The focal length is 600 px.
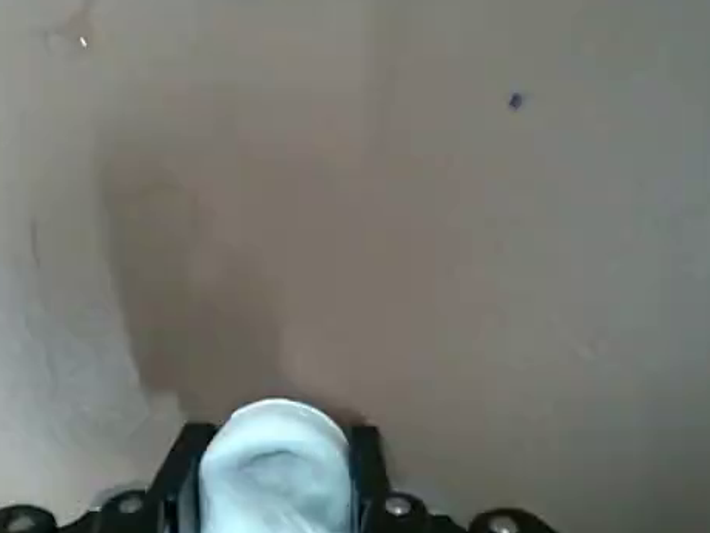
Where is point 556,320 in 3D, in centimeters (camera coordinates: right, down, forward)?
(5.0, 1.4, 15.4)

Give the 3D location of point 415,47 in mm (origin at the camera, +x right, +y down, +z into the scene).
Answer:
(13, -49, 134)

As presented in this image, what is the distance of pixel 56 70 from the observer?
5.12 inches

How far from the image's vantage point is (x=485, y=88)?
0.451 ft

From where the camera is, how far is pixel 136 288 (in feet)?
0.476

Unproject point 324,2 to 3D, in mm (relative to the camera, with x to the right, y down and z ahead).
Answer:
(-7, -58, 130)

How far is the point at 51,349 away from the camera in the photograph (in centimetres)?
14.8

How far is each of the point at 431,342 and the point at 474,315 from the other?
0.042 ft

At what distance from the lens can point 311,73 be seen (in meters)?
0.134

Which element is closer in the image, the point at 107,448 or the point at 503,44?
the point at 503,44

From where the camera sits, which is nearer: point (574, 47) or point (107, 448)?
point (574, 47)

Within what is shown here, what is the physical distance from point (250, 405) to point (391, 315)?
42mm

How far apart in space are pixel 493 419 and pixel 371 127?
83 mm

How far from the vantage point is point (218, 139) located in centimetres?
13.7

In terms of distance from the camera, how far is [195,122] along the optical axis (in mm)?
135

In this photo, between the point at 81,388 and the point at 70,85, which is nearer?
the point at 70,85

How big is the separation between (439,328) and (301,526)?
58 millimetres

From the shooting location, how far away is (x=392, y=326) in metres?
0.152

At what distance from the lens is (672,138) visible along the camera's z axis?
0.471ft

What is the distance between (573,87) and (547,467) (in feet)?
0.326

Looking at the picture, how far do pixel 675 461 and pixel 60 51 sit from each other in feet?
0.614
